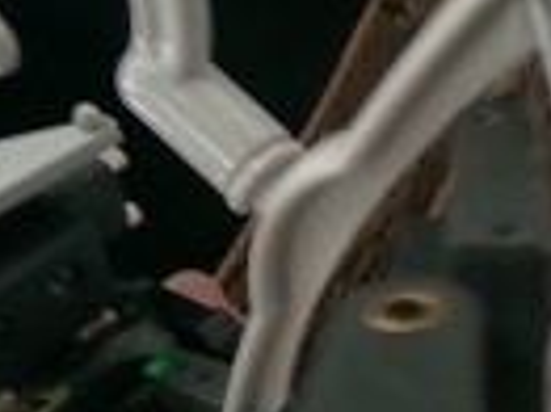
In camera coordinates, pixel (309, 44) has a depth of 128.8 cm.
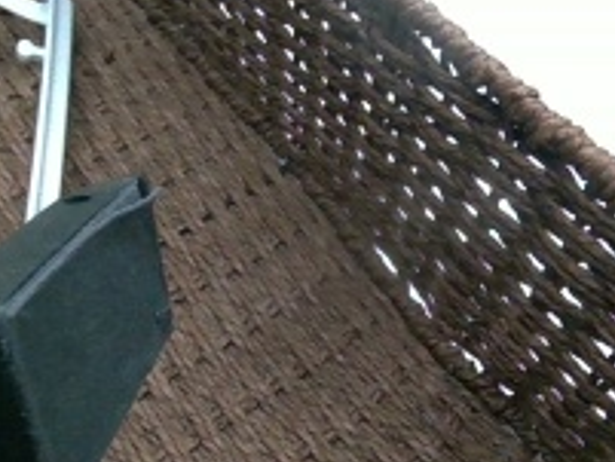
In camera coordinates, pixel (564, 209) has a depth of 16.9 cm.
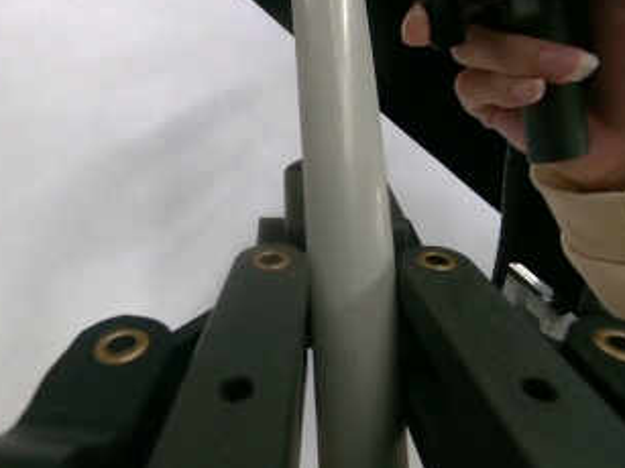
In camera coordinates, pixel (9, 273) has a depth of 20.8 cm.
